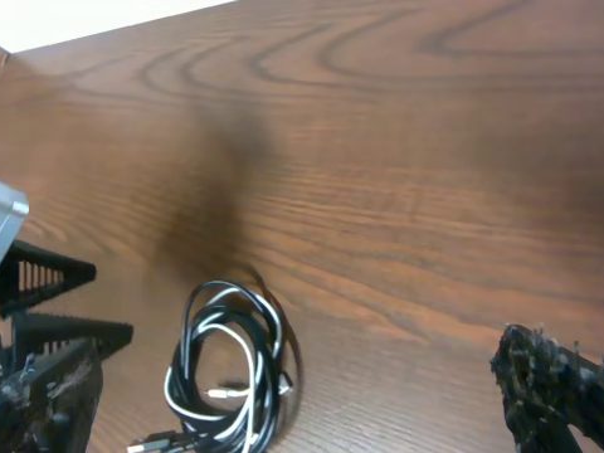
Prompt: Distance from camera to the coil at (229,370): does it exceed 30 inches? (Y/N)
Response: N

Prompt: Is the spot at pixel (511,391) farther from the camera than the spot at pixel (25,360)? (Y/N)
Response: N

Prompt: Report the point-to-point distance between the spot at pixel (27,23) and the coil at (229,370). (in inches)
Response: approximately 29.5 inches

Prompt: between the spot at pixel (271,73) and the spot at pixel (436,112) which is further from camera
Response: the spot at pixel (271,73)

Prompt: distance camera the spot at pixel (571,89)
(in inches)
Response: approximately 11.3 inches

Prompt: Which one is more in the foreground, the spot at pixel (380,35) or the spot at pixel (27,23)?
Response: the spot at pixel (380,35)

